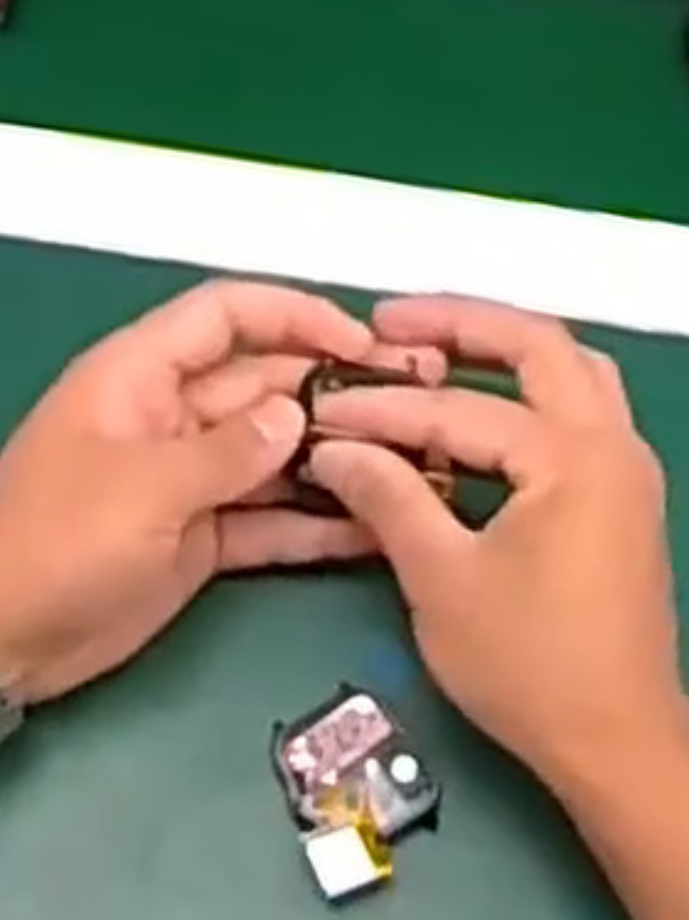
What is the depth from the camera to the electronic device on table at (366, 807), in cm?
51.0
